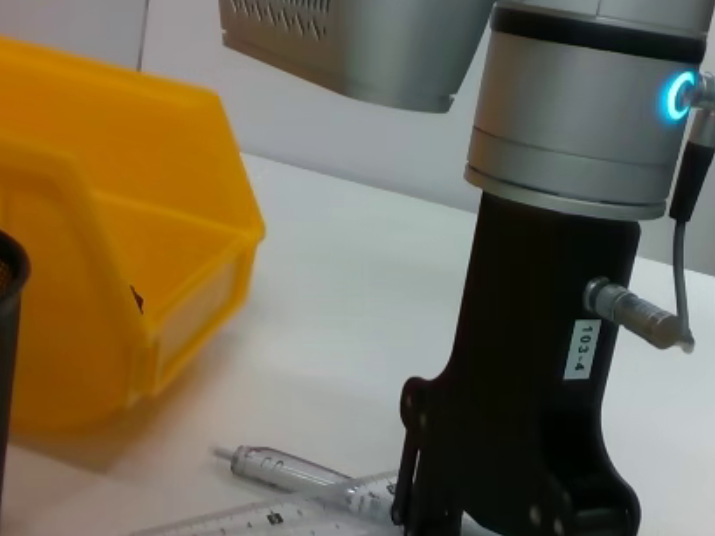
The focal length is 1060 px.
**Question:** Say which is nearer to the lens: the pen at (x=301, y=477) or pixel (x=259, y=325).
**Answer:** the pen at (x=301, y=477)

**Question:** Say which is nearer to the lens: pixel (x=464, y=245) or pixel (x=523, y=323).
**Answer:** pixel (x=523, y=323)

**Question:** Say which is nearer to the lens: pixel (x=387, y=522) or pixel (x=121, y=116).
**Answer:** pixel (x=387, y=522)

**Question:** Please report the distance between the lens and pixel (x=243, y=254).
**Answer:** 19.2 inches

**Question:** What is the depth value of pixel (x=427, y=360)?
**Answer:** 21.7 inches

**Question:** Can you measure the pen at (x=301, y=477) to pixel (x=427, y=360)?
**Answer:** 6.0 inches

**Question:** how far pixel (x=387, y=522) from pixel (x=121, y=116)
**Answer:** 8.9 inches

